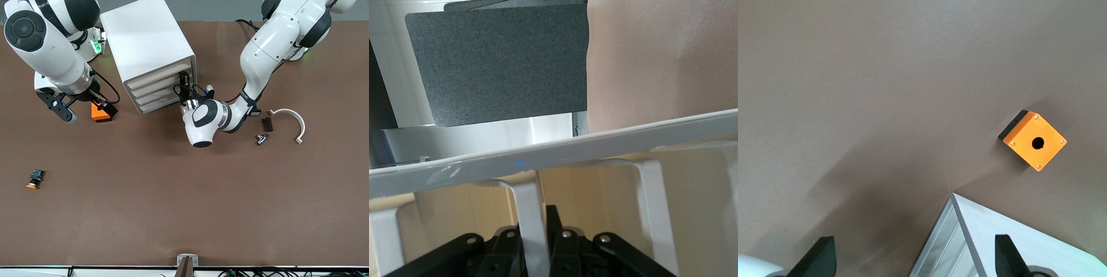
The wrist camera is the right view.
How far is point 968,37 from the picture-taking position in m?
0.47

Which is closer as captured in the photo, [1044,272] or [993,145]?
[1044,272]

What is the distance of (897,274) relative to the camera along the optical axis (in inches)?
22.62

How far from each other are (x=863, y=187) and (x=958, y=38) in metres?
0.33

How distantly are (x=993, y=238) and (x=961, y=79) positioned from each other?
27.3 centimetres

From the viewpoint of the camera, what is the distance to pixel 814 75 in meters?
0.48

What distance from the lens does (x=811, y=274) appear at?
0.395 ft

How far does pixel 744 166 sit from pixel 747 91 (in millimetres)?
140

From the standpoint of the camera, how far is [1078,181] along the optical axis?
53.6 centimetres

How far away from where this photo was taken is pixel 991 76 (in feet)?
1.60

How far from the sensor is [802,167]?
1.707 ft

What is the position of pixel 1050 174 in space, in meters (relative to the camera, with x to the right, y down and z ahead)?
(0.256, 0.072, 0.532)

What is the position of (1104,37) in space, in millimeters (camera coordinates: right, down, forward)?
(329, -183, 476)

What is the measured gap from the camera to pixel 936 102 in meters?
0.50

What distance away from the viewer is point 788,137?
508mm

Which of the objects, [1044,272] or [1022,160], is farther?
[1022,160]

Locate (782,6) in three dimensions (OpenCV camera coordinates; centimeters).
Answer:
(-23.4, -22.0, 46.0)

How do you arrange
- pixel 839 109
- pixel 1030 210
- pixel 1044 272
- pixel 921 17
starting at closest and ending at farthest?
pixel 1044 272 < pixel 921 17 < pixel 839 109 < pixel 1030 210

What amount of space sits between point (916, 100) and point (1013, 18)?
0.723 ft

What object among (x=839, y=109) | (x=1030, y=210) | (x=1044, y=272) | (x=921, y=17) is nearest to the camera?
(x=1044, y=272)

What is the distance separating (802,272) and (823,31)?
0.44 m

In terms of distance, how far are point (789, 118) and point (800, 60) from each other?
105mm

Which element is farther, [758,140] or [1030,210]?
[1030,210]
